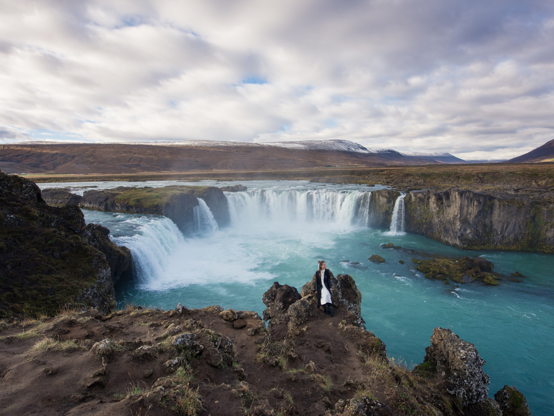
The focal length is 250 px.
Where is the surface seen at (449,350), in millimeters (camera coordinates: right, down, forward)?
(4912, 4049, 7035)

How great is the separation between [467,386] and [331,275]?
4.88 m

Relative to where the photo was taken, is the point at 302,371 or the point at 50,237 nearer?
the point at 302,371

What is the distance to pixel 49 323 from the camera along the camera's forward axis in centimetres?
744

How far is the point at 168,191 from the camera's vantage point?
36.4m

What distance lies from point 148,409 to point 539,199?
37.9 meters

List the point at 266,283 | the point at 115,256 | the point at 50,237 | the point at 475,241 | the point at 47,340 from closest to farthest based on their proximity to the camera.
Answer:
the point at 47,340
the point at 50,237
the point at 115,256
the point at 266,283
the point at 475,241

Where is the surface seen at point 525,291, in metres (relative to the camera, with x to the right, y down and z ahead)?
(18.66, 6.27, 18.38)

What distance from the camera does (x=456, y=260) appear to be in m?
23.6

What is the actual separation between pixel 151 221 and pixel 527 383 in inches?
1214

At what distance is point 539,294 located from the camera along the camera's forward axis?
704 inches

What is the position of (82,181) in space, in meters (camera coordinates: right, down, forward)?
(-54.76, -7.46, 73.91)

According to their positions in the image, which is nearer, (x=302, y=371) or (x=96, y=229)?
(x=302, y=371)

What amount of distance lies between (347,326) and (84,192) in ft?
147

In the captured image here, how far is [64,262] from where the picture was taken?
12.6m

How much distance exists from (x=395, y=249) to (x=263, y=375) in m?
25.3

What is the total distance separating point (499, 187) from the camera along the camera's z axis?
36.9 m

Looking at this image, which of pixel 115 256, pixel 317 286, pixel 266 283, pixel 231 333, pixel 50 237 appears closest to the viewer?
pixel 231 333

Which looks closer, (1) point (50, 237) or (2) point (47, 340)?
(2) point (47, 340)

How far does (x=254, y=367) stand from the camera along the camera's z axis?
6480mm

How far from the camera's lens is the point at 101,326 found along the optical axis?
7422mm

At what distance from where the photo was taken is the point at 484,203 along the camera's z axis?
27.7 meters

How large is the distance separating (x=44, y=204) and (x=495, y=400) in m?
22.1
